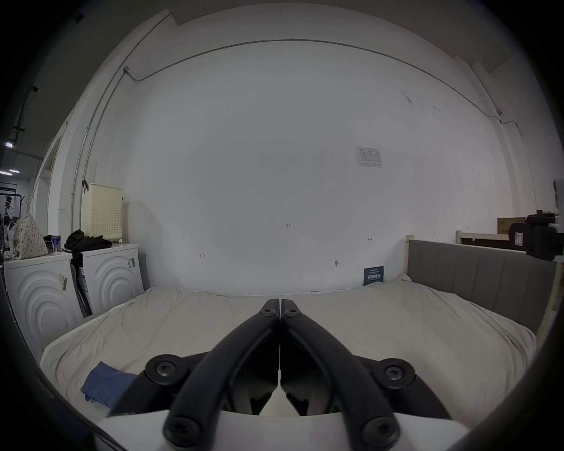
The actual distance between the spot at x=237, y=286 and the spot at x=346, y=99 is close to 178.6 cm.
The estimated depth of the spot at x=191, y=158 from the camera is 114.1 cm.
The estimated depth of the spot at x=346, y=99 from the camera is 112.9 cm.
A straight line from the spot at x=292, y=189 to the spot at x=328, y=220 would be 33.3 cm long.
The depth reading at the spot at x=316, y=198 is 113.8 cm.
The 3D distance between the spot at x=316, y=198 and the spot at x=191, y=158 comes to 102.4 cm.
